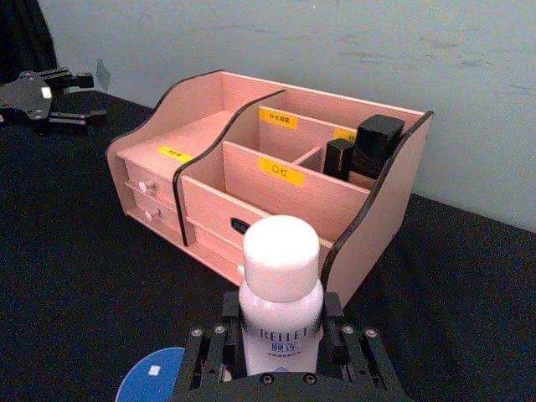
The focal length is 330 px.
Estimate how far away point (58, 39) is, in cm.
84.8
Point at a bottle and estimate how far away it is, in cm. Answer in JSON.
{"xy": [281, 292], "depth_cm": 13.4}
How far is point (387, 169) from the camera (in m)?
0.25
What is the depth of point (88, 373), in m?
0.24
